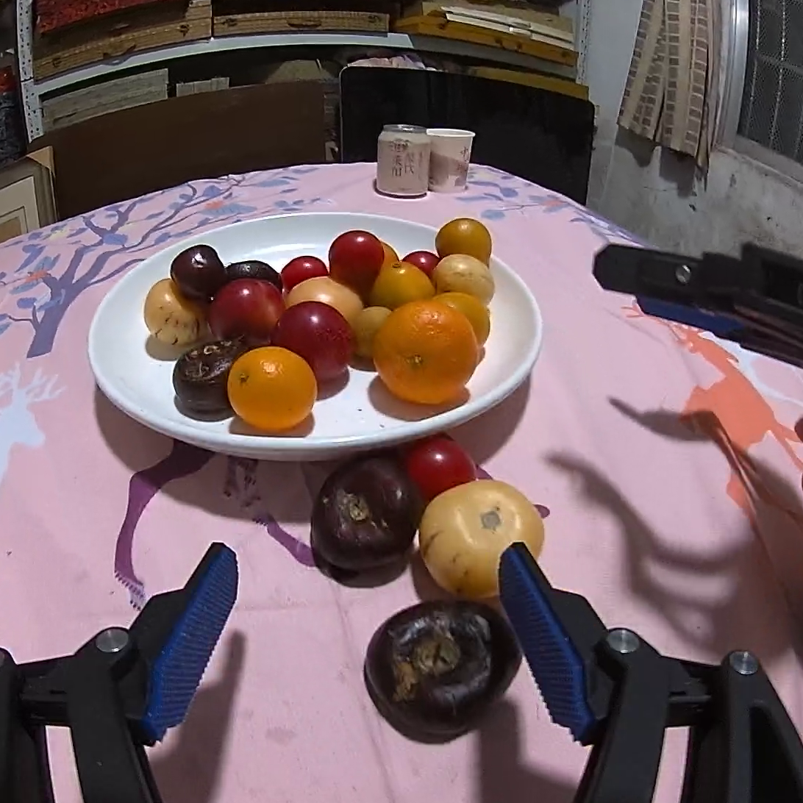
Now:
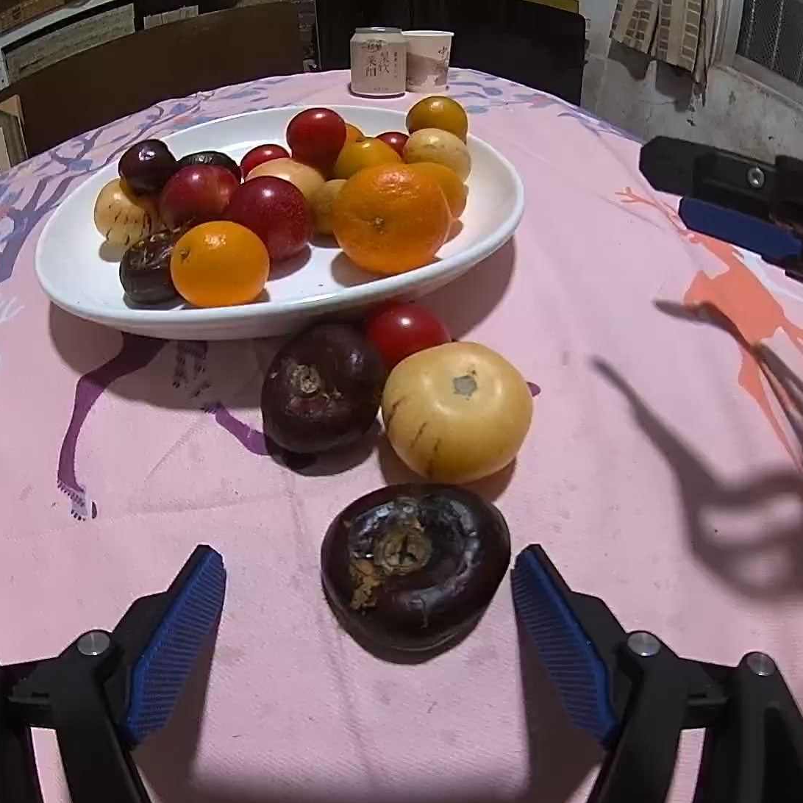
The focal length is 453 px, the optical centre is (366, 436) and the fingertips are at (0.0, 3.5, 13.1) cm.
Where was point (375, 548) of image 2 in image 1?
[414, 653]
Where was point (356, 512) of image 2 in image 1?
[398, 623]
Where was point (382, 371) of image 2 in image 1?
[420, 504]
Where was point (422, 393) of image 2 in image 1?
[456, 528]
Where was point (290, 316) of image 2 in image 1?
[341, 449]
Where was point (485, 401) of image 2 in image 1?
[506, 533]
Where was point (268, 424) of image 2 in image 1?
[317, 541]
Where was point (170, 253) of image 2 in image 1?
[225, 371]
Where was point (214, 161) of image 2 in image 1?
[260, 273]
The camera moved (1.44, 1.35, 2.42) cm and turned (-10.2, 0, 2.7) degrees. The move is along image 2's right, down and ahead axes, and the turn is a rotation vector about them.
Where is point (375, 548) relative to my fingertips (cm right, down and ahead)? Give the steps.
In image 1: (414, 653)
Lens distortion: too large to triangulate
Estimated depth ≈ 10.5 cm
Right of the camera = (x - centre x) × depth / focal length = (375 - 366) × 10.5 / 453 = 0.2 cm
Down from the camera = (y - centre y) × depth / focal length = (548 - 436) × 10.5 / 453 = 2.6 cm
Offset = (right, down, depth) - fingertips = (0.2, 2.6, 10.5) - (0.0, 3.5, 13.1) = (0.2, -0.9, -2.6) cm
If I closed now, would that point be between the fingertips? maybe
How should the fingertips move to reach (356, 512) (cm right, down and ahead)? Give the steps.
In image 1: (398, 623)
Lens distortion: small
Corrected for the turn = (398, 623) rotated by (10.2, 0, -2.7) degrees = (403, 533)
Shift in x = 403 - 356 = 47 px
Pixels from centre = 403 - 366 = 37 px
Depth = (focal length × move right - pixels from centre × move ahead) / shift = (453 × 1.44 - 37 × 2.42) / 47 = (652.32 - 89.54) / 47 = 562.78 / 47 = 12.0 cm
Right of the camera = (x - centre x) × depth / focal length = (356 - 366) × 12.0 / 453 = -0.3 cm
Down from the camera = (y - centre y) × depth / focal length = (512 - 436) × 12.0 / 453 = 2.0 cm
Offset = (right, down, depth) - fingertips = (-0.3, 2.0, 12.0) - (0.0, 3.5, 13.1) = (-0.3, -1.5, -1.1) cm
If I closed now, would that point be between the fingertips? maybe
